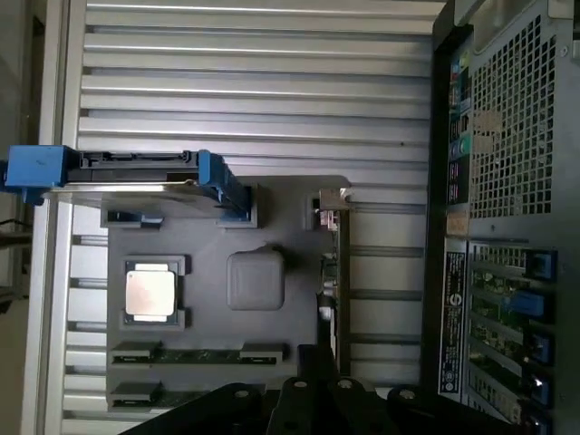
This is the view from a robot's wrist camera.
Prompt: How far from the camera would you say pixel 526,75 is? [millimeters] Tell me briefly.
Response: It's roughly 203 mm from the lens.

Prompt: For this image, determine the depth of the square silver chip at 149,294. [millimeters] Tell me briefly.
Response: Close to 305 mm.

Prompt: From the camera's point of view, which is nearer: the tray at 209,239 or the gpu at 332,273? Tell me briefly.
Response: The gpu is the nearer one.

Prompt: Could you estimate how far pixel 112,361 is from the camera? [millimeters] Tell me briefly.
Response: That's 293 mm.

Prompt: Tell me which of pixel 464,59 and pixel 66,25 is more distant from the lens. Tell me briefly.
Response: Pixel 66,25 is farther.

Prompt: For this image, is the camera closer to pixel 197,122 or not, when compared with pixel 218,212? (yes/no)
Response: no

